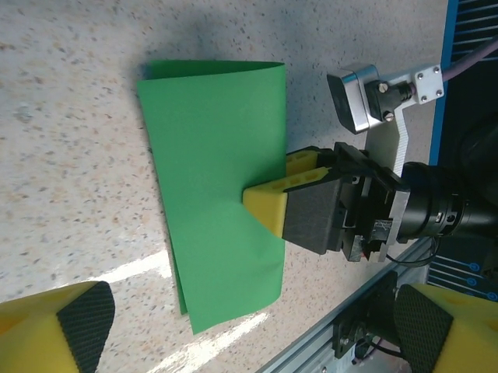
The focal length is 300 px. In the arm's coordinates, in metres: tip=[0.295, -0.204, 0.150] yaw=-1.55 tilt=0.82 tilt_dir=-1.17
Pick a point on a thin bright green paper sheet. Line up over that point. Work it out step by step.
Thin bright green paper sheet: at (215, 113)
Spot straight below the gripper: (101, 209)
Gap right in the picture ~ 0.063 m
Gap up in the picture ~ 0.060 m
Picture right, in the arm's axes = (cos(yaw), sin(yaw)) = (cos(-1.55), sin(-1.55)) = (0.021, -1.000)
Picture up, in the arm's axes = (-sin(yaw), cos(yaw)) = (1.000, 0.021)
Move = gap right * picture right + gap up * picture up = 0.063 * (0.021, -1.000) + 0.060 * (1.000, 0.021) = (0.061, -0.062) m
Goal = tip + move = (0.295, -0.204) + (0.061, -0.062) = (0.356, -0.266) m
Distance to move = sqrt(0.061**2 + (-0.062)**2) = 0.087 m
Lined up before the move (within 0.02 m)? 0.087 >= 0.02, so no
